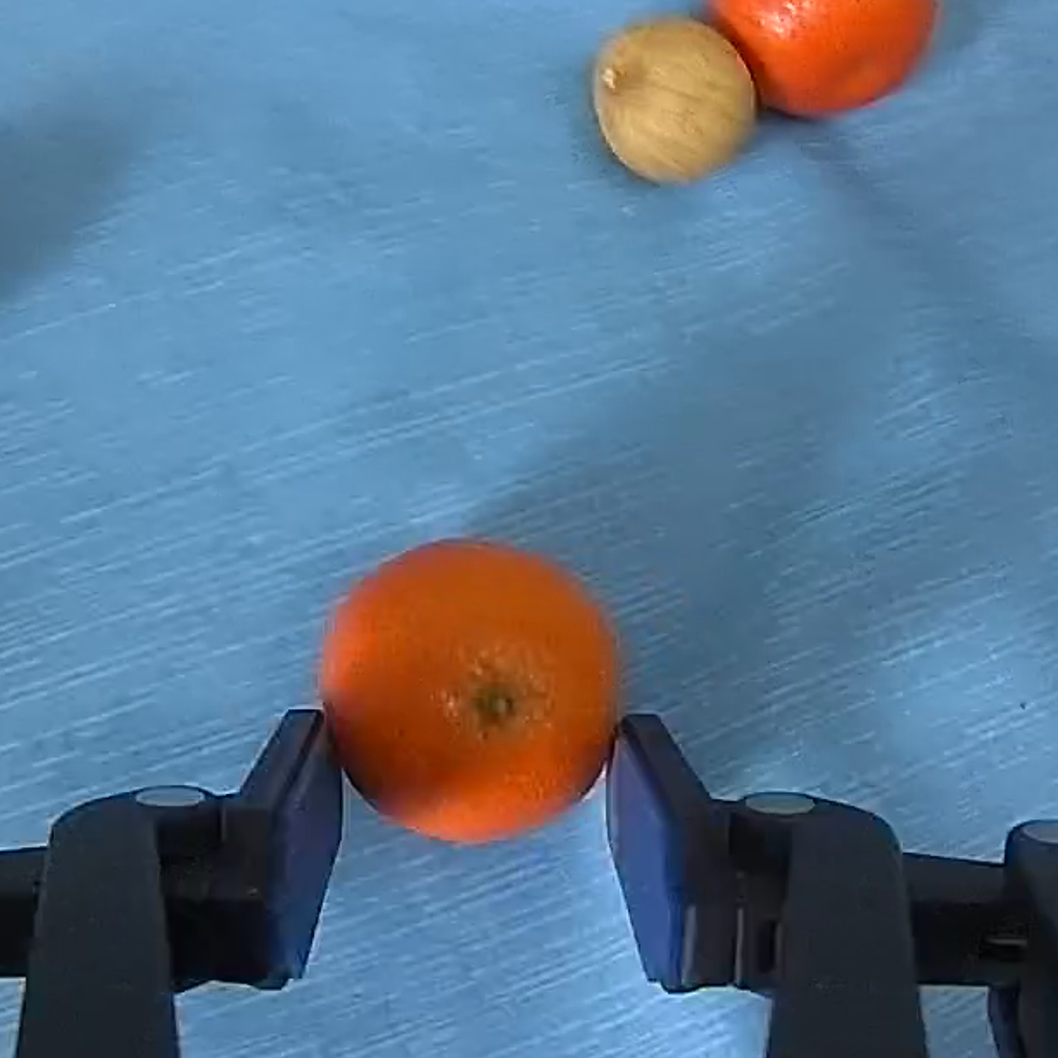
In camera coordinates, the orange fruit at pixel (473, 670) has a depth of 136 millimeters.
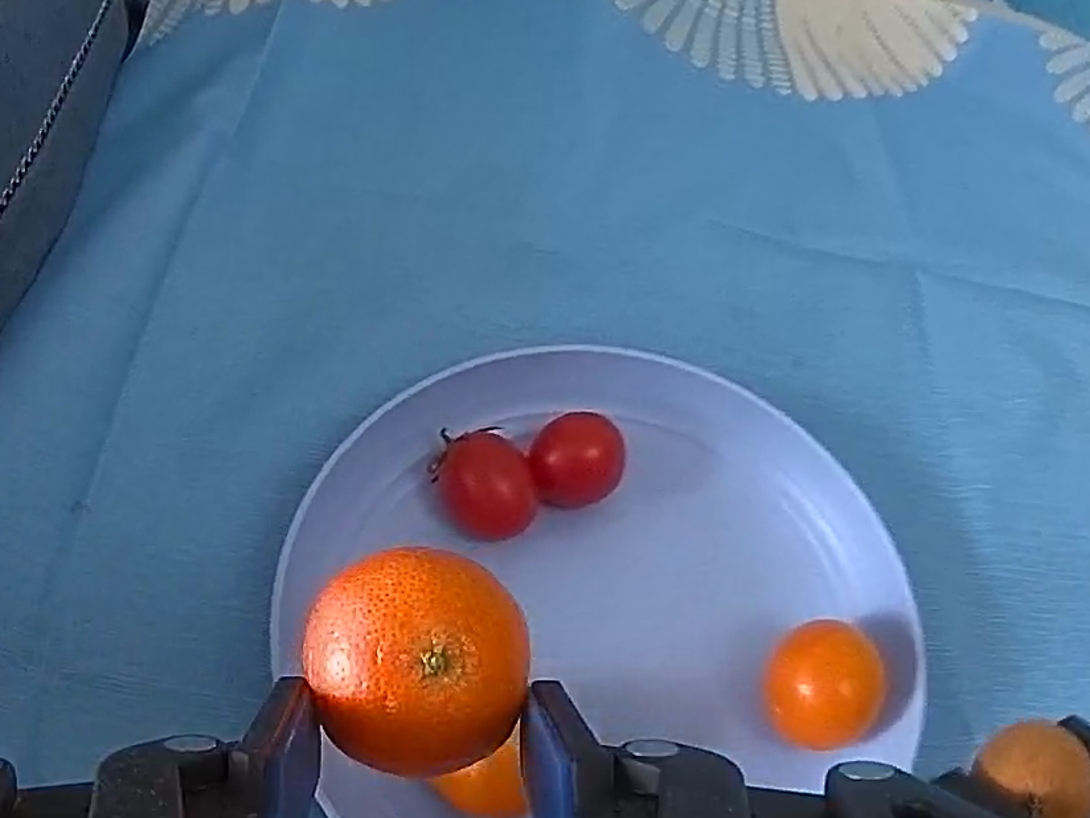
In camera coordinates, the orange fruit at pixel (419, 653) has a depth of 136 millimeters.
